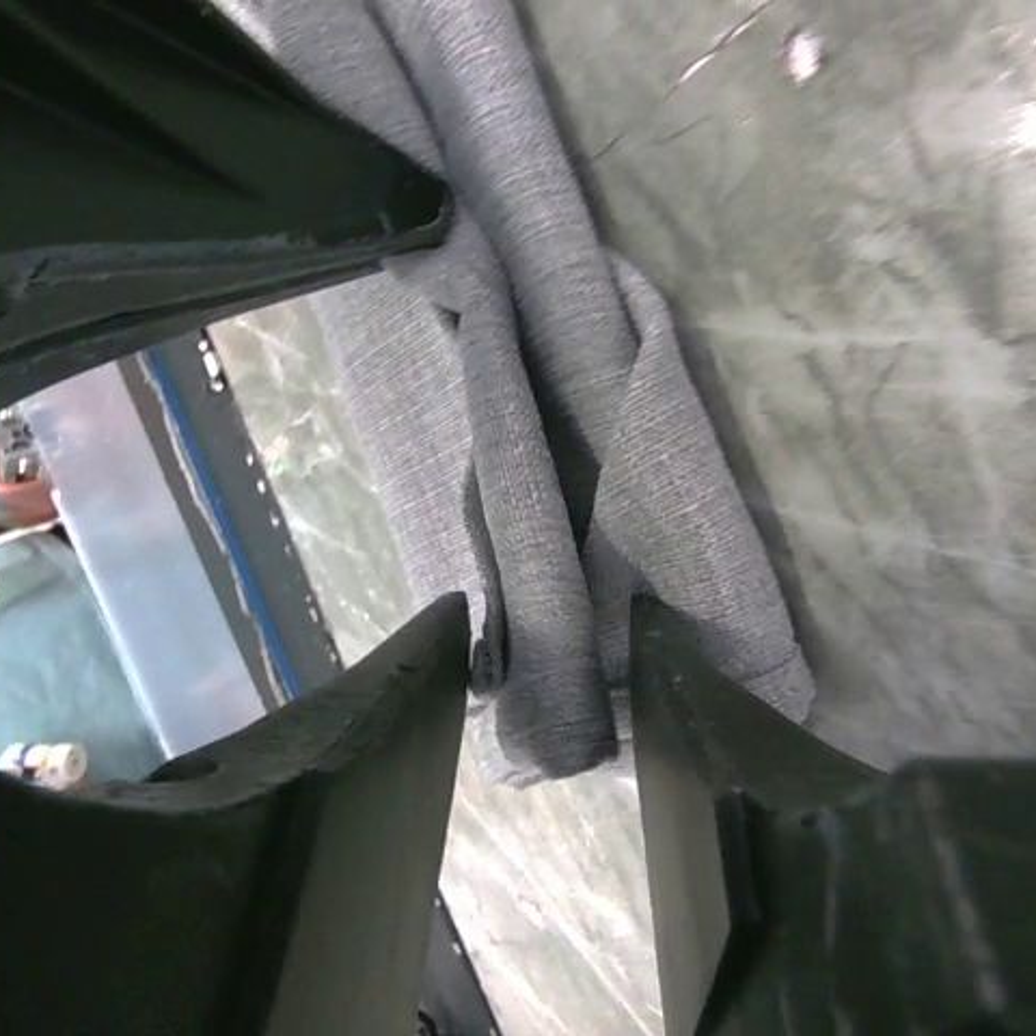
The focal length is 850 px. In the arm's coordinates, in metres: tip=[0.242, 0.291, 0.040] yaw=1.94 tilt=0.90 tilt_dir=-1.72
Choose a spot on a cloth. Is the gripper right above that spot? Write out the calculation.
Cloth: at (523, 404)
Going straight down, the gripper lands at: (545, 618)
Error right in the picture ≈ -0.010 m
Error up in the picture ≈ 0.036 m
Picture right, in the arm's axes = (cos(yaw), sin(yaw)) = (cos(1.94), sin(1.94)) = (-0.361, 0.933)
Picture up, in the arm's axes = (-sin(yaw), cos(yaw)) = (-0.933, -0.361)
Move = error right · picture right + error up · picture up = -0.010 · (-0.361, 0.933) + 0.036 · (-0.933, -0.361) = (-0.030, -0.022) m
Goal = tip + move = (0.242, 0.291) + (-0.030, -0.022) = (0.212, 0.269) m
Distance to move = √((-0.030)² + (-0.022)²) = 0.037 m
Lined up (within 0.02 m)? 0.037 ≥ 0.02, so no
